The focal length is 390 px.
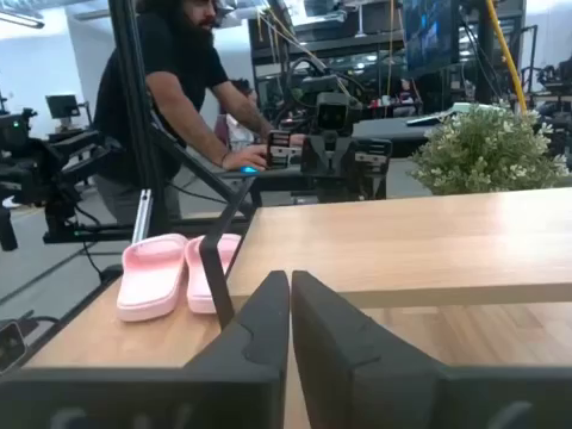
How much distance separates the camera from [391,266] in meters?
0.258

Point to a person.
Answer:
(176, 107)

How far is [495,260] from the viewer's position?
253 mm

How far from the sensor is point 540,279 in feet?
0.739

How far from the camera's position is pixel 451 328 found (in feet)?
1.455

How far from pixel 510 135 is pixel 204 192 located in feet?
1.919

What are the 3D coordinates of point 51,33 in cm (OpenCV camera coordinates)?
(-286.2, -221.0, 452.9)

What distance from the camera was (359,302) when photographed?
0.230 metres

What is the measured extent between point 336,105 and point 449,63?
671 millimetres

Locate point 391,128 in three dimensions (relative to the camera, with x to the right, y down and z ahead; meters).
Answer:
(0.292, -0.240, 1.105)

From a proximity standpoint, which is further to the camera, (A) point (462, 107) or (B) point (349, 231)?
(A) point (462, 107)

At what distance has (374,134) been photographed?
1039 mm

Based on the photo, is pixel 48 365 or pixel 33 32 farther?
pixel 33 32

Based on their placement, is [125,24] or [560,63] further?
[560,63]

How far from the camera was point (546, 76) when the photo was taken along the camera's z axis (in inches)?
178.49

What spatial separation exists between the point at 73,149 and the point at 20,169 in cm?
11.5

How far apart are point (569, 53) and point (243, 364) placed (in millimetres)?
5542

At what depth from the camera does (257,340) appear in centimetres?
6.6
